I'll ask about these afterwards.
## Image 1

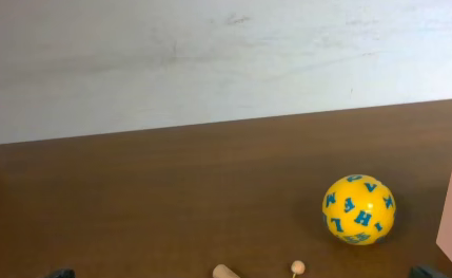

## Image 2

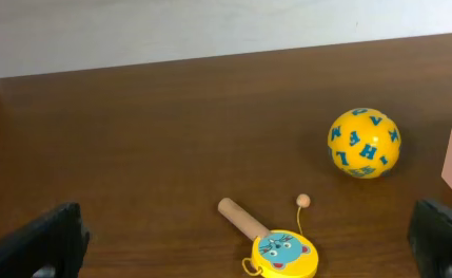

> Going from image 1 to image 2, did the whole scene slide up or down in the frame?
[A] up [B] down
[A] up
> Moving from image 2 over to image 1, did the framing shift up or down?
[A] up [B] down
[A] up
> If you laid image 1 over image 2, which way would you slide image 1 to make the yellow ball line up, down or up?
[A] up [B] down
[A] up
